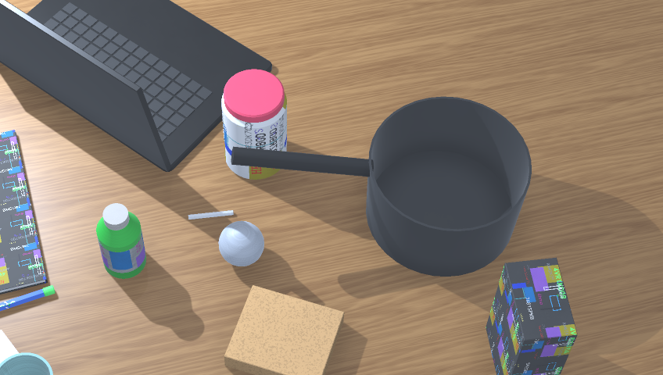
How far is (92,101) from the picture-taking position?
1607mm

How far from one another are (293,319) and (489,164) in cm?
35.1

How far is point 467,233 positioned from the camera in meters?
1.49

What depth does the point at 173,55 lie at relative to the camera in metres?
1.75

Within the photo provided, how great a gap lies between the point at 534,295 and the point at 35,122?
72.2cm

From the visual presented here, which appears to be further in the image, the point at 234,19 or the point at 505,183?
the point at 234,19

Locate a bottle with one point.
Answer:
(121, 242)

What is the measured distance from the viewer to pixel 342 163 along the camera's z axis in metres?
1.52

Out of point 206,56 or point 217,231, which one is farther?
point 206,56

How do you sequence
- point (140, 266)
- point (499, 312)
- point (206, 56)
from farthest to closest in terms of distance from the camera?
point (206, 56) → point (140, 266) → point (499, 312)

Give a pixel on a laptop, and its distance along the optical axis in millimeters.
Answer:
(141, 51), 1746 millimeters

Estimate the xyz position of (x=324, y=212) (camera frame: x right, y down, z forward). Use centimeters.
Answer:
(-0.9, 3.2, 162.7)

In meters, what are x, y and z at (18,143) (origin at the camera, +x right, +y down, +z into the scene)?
(-0.416, -0.059, 1.668)

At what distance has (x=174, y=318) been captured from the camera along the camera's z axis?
1535 mm

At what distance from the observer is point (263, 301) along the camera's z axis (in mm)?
1521

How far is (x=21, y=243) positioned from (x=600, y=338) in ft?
2.39

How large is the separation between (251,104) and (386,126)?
17.3 cm

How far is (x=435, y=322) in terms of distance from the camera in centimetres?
154.4

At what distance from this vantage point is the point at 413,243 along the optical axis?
1.53 metres
